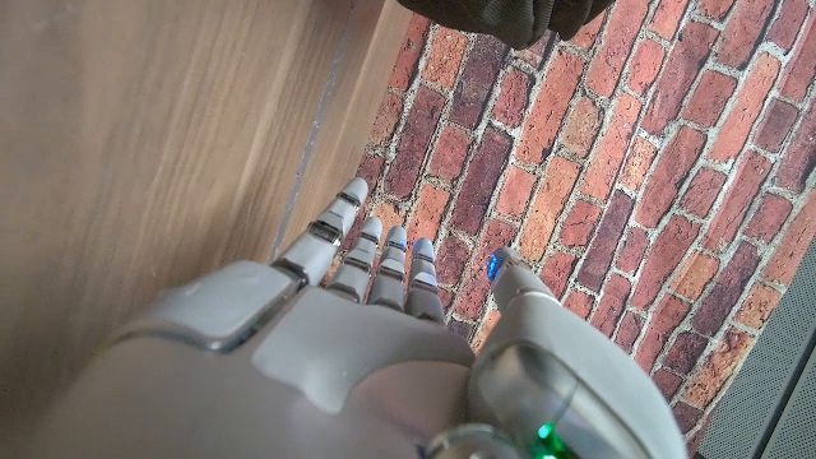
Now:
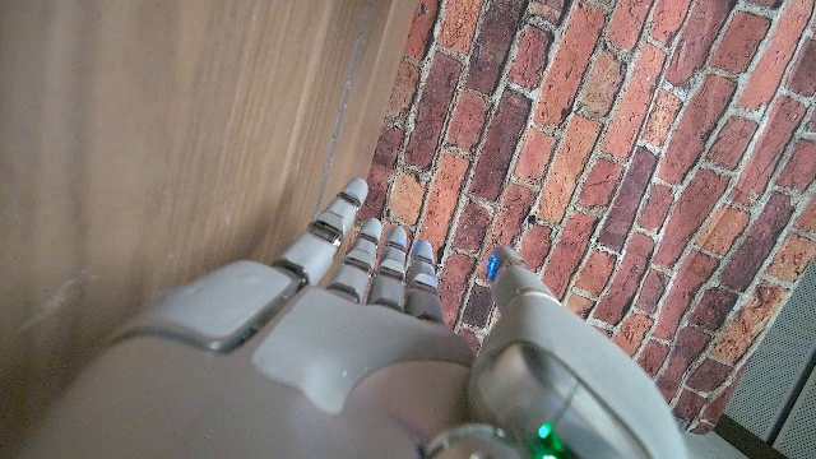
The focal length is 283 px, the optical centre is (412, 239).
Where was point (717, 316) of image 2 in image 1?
[688, 360]
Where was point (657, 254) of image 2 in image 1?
[633, 296]
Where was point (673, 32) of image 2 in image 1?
[648, 84]
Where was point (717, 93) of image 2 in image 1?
[689, 144]
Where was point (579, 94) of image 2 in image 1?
[559, 136]
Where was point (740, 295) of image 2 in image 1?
[710, 339]
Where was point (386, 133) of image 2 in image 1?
[367, 160]
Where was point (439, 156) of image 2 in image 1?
[419, 186]
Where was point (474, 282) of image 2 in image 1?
[451, 316]
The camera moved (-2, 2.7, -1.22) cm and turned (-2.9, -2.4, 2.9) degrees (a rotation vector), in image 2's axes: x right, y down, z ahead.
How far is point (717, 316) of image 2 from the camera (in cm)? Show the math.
Match in image 1: (688, 360)
Lens distortion: small, but non-square pixels can throw off triangulation
Depth by eye ≈ 61.4 cm
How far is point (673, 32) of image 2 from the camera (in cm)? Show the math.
Match in image 1: (648, 84)
Lens distortion: small, but non-square pixels can throw off triangulation
Depth by eye ≈ 49.9 cm
